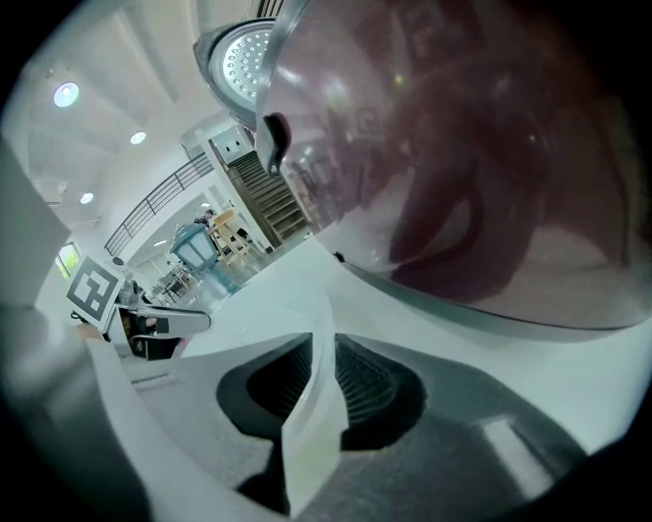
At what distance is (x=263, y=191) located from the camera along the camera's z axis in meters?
3.207

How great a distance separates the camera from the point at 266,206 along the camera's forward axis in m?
2.868

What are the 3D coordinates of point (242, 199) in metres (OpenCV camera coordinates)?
(-1.097, -0.793, 1.901)

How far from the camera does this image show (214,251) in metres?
0.240

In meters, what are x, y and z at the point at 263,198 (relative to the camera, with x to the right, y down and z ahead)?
(-1.266, -1.253, 3.041)

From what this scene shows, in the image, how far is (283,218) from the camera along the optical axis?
2580mm

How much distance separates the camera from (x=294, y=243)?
207.0 centimetres

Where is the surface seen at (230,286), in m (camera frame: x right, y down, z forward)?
(-0.178, 0.059, 0.268)

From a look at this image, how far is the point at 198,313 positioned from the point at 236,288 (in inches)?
4.34

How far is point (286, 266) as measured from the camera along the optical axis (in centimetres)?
32.9

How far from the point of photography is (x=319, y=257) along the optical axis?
0.945ft

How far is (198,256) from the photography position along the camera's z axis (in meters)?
0.210

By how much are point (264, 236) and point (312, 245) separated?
2003 mm

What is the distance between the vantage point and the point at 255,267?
81.68 inches
